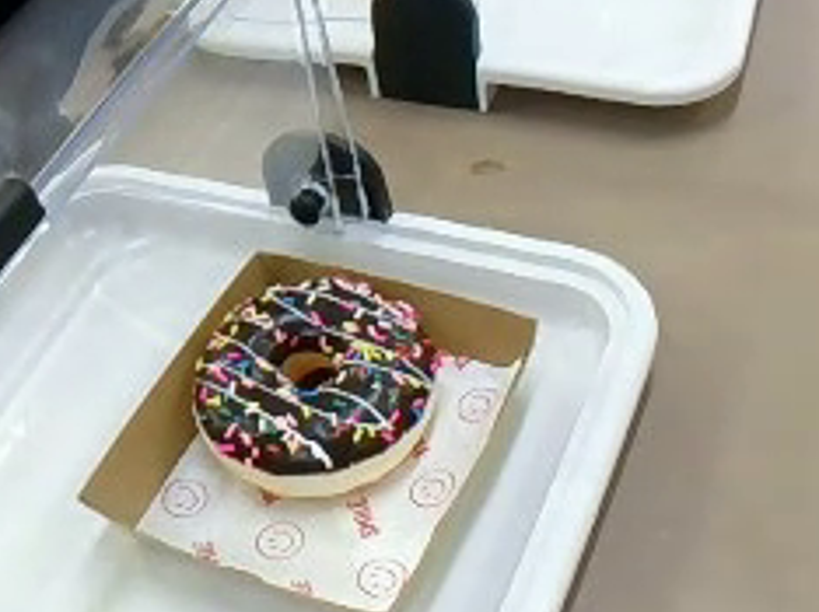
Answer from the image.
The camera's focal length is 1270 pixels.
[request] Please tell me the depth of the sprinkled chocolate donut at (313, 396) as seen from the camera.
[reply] 470 mm.
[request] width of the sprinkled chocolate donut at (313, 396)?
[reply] 89 mm.
